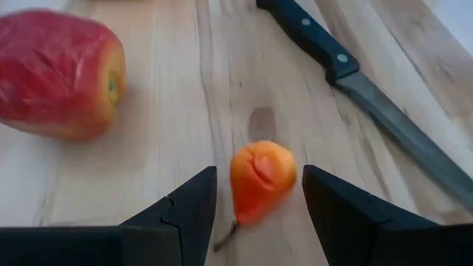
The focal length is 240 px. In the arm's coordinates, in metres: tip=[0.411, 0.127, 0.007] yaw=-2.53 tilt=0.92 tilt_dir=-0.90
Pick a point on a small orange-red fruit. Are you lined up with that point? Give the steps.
Small orange-red fruit: pixel (261, 177)
Going straight down, the gripper lands at: (264, 174)
Error right in the picture ~ -0.001 m
Error up in the picture ~ -0.004 m
Picture right, in the arm's axes = (cos(yaw), sin(yaw)) = (cos(-2.53), sin(-2.53)) = (-0.819, -0.574)
Picture up, in the arm's axes = (-sin(yaw), cos(yaw)) = (0.574, -0.819)
Move = error right * picture right + error up * picture up = -0.001 * (-0.819, -0.574) + (-0.004) * (0.574, -0.819) = (-0.001, 0.004) m
Target = tip + move = (0.411, 0.127) + (-0.001, 0.004) = (0.410, 0.131) m
Distance to move = sqrt((-0.001)**2 + 0.004**2) = 0.004 m
Lined up (within 0.02 m)? 0.004 < 0.02, so yes
